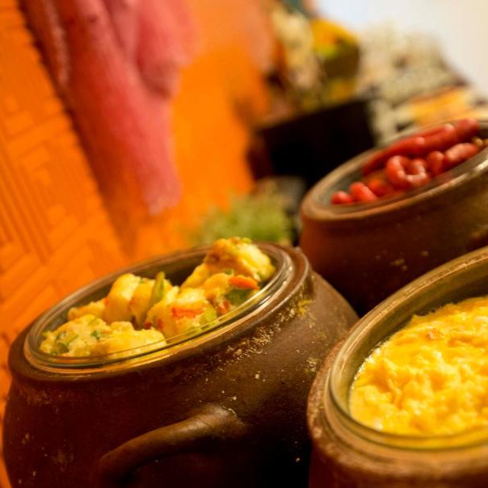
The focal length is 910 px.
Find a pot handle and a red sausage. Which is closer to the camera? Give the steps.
Pot handle: pixel (170, 443), depth ≈ 62.6 cm
Red sausage: pixel (393, 150), depth ≈ 98.3 cm
Depths: 62.6 < 98.3
Answer: pot handle
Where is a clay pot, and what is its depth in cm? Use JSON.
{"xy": [436, 216], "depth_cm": 81.4}
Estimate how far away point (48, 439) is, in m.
0.692
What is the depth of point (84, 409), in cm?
68.1
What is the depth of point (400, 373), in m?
0.638
